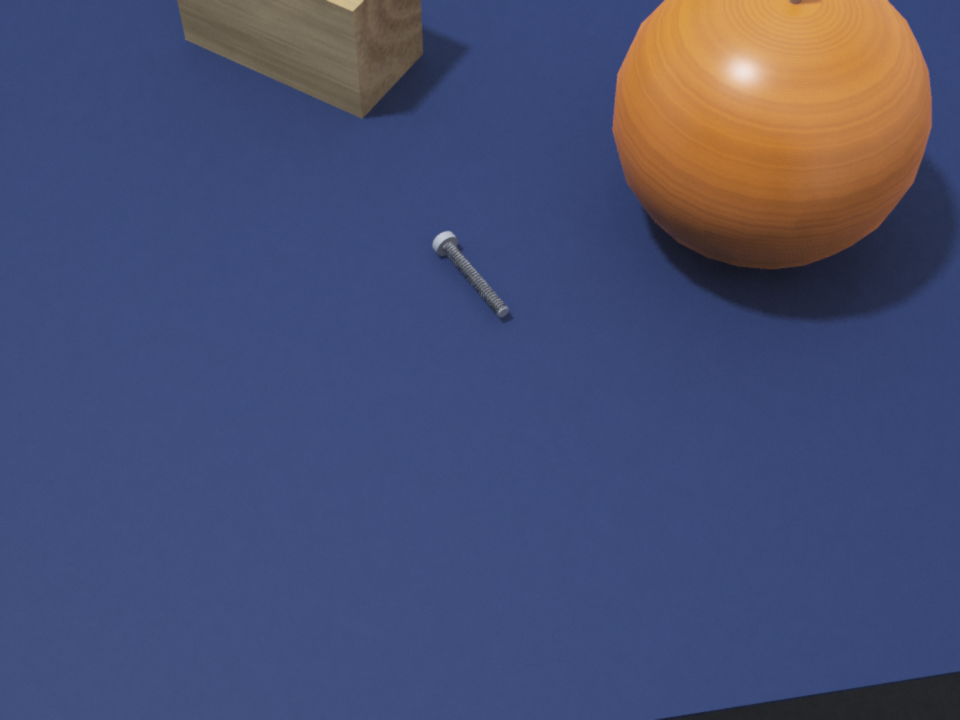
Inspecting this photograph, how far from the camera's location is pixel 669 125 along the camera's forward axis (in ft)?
0.942

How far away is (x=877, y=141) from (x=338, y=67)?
0.431 ft

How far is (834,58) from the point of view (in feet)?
0.912

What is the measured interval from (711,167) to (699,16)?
0.031 meters

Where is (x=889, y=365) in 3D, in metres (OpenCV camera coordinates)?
(0.089, 0.001, 0.308)

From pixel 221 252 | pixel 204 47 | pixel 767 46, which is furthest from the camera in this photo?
pixel 204 47

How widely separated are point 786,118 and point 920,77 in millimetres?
34

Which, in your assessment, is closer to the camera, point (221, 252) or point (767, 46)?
point (767, 46)

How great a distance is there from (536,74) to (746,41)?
0.091 metres

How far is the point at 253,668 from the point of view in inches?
10.47

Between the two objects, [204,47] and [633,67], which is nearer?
[633,67]

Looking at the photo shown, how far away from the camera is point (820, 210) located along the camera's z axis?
0.937 ft

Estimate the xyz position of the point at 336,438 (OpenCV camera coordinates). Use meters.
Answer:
(-0.030, 0.016, 0.296)

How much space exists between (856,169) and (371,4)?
120 mm

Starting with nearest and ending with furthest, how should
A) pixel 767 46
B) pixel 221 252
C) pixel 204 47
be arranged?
pixel 767 46 → pixel 221 252 → pixel 204 47

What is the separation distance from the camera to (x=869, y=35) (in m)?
0.282

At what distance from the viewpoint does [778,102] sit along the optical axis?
27.6 centimetres

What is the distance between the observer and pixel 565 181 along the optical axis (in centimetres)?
34.0

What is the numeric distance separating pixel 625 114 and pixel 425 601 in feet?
0.361

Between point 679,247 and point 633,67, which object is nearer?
point 633,67

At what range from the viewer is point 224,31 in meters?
0.357

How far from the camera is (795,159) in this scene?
0.915ft

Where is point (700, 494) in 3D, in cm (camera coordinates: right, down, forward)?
(4.5, 2.7, 28.9)
